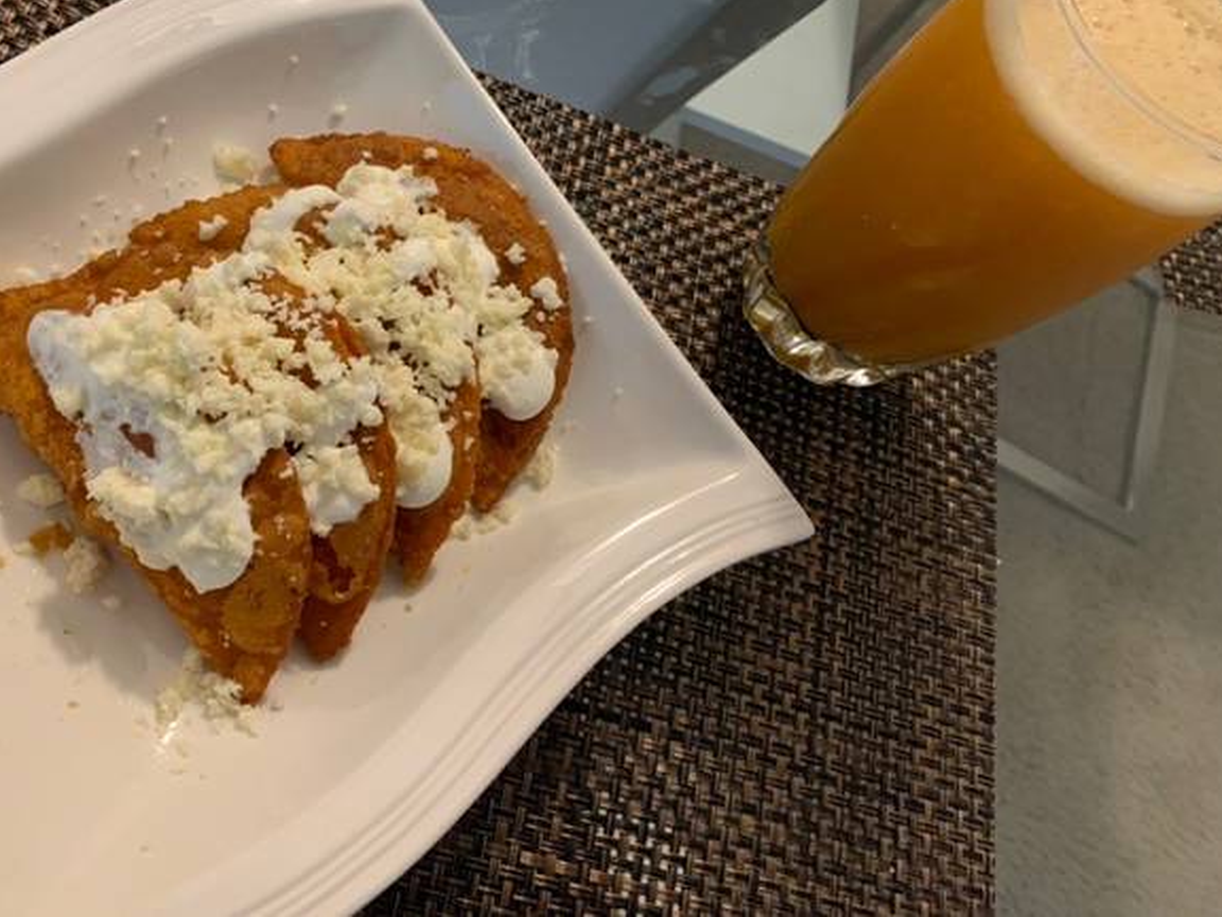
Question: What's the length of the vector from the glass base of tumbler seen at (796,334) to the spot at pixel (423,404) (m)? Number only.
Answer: 0.16

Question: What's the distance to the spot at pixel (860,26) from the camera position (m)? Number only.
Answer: 0.71

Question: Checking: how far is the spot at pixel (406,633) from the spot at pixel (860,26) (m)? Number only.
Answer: 0.33

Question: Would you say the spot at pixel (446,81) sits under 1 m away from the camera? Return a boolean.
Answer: True

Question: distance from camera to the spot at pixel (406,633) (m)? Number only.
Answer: 0.51

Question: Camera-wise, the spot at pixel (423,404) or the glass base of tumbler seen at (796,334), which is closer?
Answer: spot at pixel (423,404)

